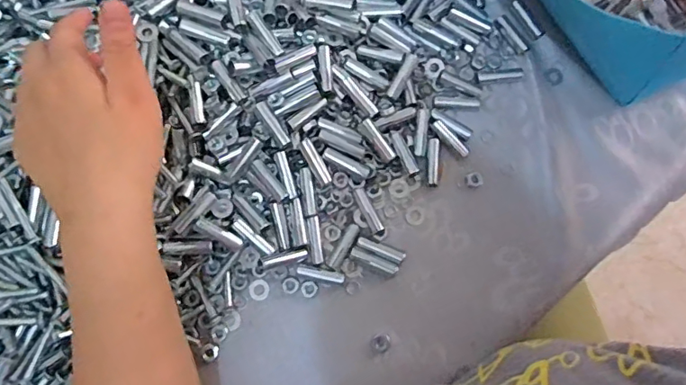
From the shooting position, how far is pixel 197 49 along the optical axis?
1.319ft

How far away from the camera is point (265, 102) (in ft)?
1.330

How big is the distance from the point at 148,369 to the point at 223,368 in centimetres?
11.1

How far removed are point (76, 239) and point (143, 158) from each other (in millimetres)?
54

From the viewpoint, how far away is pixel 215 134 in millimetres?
409

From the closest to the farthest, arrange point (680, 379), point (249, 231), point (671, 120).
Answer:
point (680, 379) → point (249, 231) → point (671, 120)

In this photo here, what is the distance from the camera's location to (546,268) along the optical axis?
418mm

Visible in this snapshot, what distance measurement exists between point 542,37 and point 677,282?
94.7 cm

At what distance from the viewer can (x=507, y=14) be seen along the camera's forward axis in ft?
1.521

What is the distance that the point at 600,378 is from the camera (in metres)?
0.282

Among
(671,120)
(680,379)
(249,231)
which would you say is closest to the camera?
(680,379)

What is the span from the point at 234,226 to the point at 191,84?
0.377ft

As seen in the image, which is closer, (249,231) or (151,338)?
(151,338)

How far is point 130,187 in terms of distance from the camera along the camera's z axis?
277 mm

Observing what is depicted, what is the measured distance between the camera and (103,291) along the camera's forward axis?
0.274m

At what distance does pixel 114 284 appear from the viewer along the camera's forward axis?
27.4 centimetres

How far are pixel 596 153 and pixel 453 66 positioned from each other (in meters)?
0.142

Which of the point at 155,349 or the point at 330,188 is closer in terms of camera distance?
the point at 155,349

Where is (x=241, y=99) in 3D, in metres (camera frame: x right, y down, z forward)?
(-0.079, -0.072, 0.402)

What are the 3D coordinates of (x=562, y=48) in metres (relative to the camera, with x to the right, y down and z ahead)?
(0.195, -0.129, 0.460)

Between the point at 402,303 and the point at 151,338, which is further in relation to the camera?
the point at 402,303

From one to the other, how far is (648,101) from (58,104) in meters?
0.456

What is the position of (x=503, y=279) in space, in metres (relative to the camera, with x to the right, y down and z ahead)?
(0.129, 0.070, 0.414)
